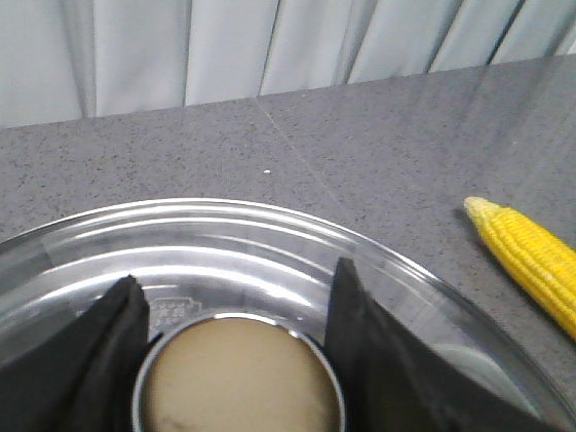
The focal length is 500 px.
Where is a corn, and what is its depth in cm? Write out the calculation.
Pixel: (538, 260)
Edge pixels: (512, 277), (553, 236)
Size in the image = sqrt((553 - 512)^2 + (277 - 236)^2) = 58 px
True size: about 4.4 cm
Depth = focal length * true size / size in the image = 500 * 4.4 / 58 = 37.9 cm
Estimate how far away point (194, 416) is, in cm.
8.8
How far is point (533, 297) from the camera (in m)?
0.406
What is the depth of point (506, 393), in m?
0.185
